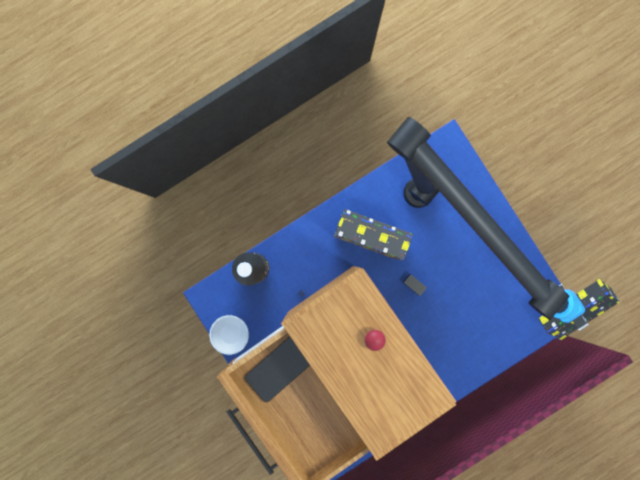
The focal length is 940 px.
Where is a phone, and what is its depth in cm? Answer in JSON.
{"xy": [277, 370], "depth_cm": 202.2}
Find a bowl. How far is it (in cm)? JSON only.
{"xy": [229, 334], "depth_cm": 231.7}
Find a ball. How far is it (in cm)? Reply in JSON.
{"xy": [375, 340], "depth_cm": 185.4}
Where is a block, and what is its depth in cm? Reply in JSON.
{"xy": [414, 284], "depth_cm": 228.5}
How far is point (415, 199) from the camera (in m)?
2.28
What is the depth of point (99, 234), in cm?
301.6
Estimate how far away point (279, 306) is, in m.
2.32
